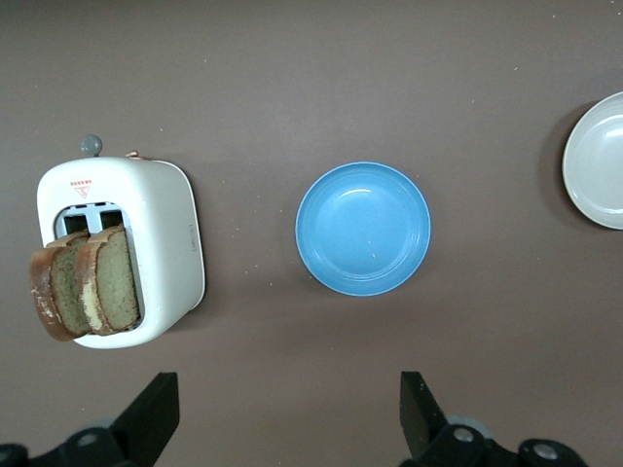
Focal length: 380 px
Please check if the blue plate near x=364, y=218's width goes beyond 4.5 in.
Yes.
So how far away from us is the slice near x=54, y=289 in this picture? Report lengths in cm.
36.5 cm.
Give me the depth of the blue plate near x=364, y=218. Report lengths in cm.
56.8 cm.
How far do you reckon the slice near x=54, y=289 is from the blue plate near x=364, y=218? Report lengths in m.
0.394 m.
